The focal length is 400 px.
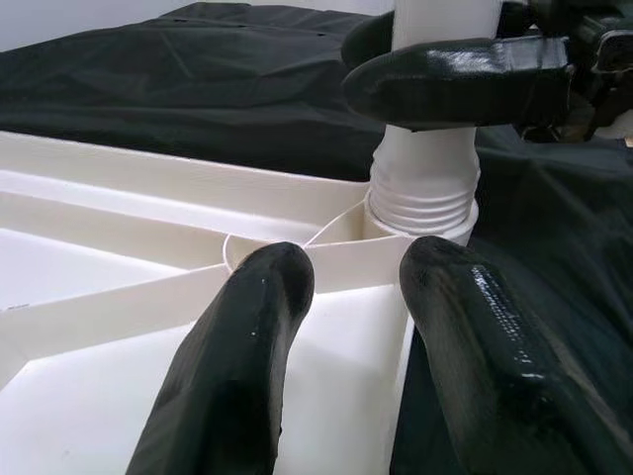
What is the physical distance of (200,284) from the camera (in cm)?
17.4

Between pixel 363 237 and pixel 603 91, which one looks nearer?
pixel 603 91

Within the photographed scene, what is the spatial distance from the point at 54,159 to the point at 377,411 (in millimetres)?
247

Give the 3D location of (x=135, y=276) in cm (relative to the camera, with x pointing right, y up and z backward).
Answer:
(-10.3, -2.2, -22.2)

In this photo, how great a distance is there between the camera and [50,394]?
0.498ft

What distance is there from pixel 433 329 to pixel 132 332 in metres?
0.147

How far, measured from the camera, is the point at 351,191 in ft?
0.697

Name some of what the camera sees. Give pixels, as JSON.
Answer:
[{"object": "socket", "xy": [459, 236]}]

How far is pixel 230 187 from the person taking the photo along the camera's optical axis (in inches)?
9.31

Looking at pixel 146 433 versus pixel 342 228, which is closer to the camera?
pixel 146 433

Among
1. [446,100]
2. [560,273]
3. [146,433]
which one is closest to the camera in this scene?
[146,433]

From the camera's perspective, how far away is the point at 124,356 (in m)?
0.170

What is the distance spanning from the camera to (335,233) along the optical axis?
0.205 meters

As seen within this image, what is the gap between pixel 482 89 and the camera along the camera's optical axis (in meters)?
0.117

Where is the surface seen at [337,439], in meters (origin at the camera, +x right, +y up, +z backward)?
(0.006, -0.066, -0.131)

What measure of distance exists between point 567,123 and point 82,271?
24.3cm

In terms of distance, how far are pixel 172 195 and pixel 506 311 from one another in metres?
0.216

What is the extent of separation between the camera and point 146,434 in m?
0.059
